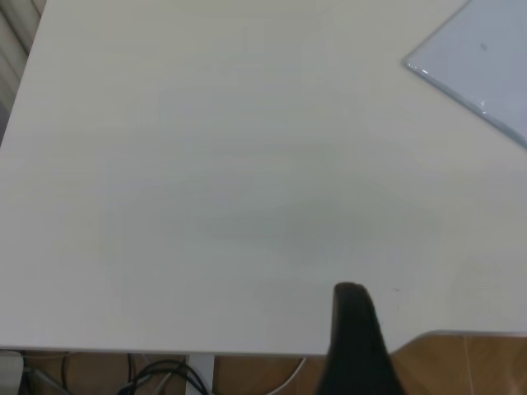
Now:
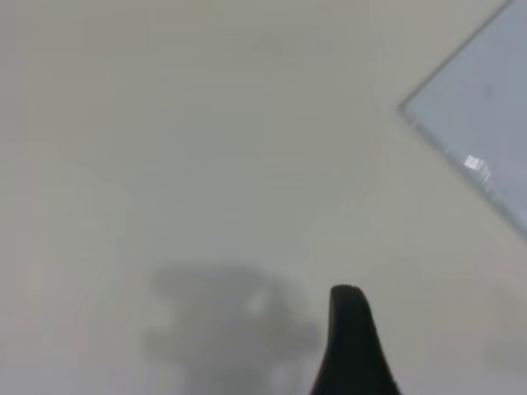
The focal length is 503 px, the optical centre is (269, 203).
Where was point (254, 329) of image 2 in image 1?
[281, 243]
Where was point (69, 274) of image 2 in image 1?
[102, 199]
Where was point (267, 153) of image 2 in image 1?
[286, 95]
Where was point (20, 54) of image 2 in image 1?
[69, 32]
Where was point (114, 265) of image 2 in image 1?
[145, 190]
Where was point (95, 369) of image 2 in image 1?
[124, 283]
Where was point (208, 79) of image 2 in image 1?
[231, 42]
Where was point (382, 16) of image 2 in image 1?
out of view
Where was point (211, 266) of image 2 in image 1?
[236, 189]
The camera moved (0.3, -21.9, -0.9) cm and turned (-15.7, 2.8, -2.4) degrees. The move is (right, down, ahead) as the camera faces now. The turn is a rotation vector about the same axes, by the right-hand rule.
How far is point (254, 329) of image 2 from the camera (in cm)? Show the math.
In image 1: (281, 243)
Lens distortion: small
Without the rotation = (281, 243) rotated by (15.7, -2.8, 2.4) degrees = (257, 104)
Shift in y = 104 - 329 = -225 px
Pixels from centre = 104 - 203 = -99 px
Depth = (focal length * move down - pixels from centre * move ahead) / shift = (503 * (-21.9) - (-99) * (-0.9)) / (-225) = (-11015.7 - 89.1) / (-225) = -11104.8 / (-225) = 49.4 cm
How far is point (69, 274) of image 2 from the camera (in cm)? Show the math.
In image 1: (102, 199)
Lens distortion: small
Without the rotation = (102, 199) rotated by (15.7, -2.8, 2.4) degrees = (69, 48)
Shift in y = 48 - 274 = -226 px
Pixels from centre = 48 - 203 = -155 px
Depth = (focal length * move down - pixels from centre * move ahead) / shift = (503 * (-21.9) - (-155) * (-0.9)) / (-226) = (-11015.7 - 139.5) / (-226) = -11155.2 / (-226) = 49.4 cm
